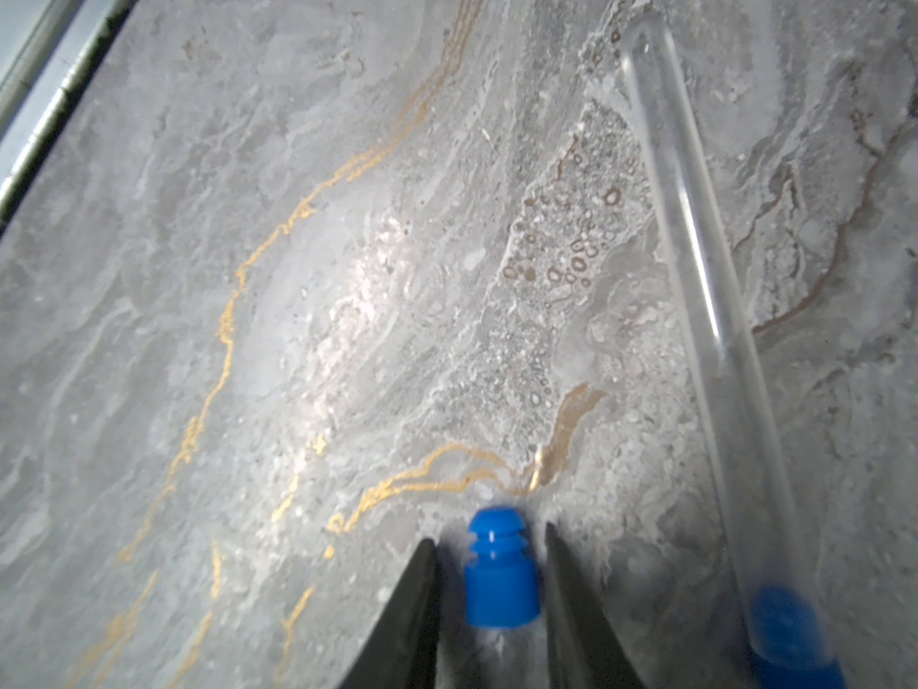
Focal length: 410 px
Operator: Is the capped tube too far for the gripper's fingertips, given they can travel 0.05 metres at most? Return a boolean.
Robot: True
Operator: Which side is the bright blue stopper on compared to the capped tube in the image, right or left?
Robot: left
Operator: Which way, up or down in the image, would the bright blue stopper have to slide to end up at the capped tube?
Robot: up
